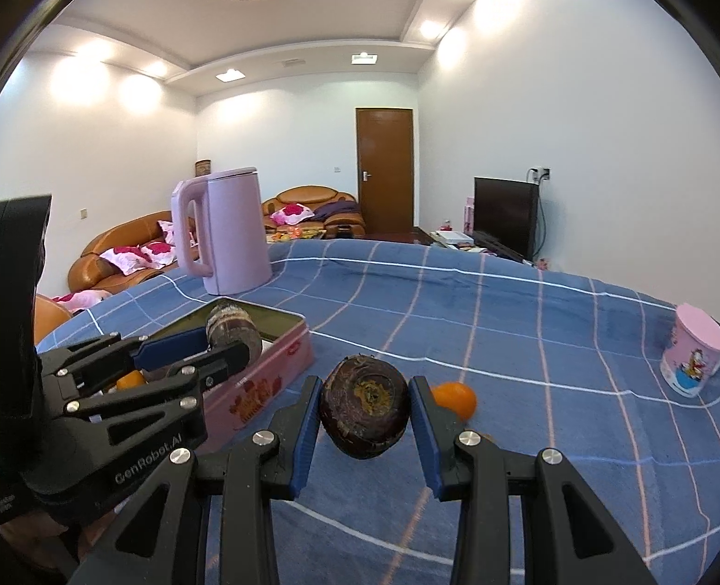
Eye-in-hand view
1. Distance of the tin at (267, 375) from the lens?
22.1 cm
2. in the picture how much farther away point (344, 326) is than the dark round fruit at (364, 405)
24.4 cm
3. For this image, determine the depth of point (445, 102).
259.4 cm
